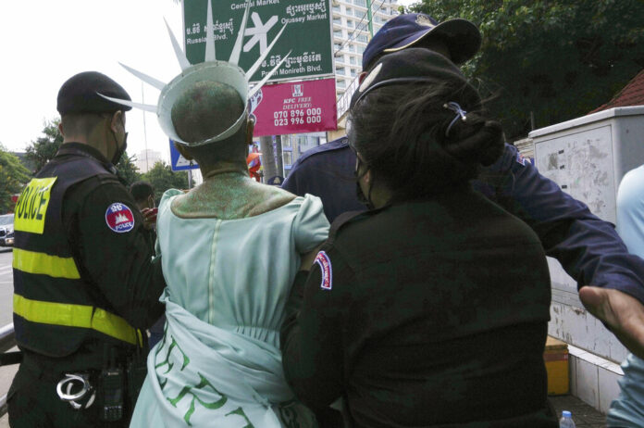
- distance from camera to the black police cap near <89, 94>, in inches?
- approximately 99.0 inches
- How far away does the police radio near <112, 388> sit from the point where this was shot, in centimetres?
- approximately 232.1 centimetres
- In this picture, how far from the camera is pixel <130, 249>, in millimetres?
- approximately 2251 millimetres
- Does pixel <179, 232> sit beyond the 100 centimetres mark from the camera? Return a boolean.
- true
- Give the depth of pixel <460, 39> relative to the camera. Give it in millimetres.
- approximately 2221 millimetres
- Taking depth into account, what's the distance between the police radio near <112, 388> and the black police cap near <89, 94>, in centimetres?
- approximately 92.1 centimetres
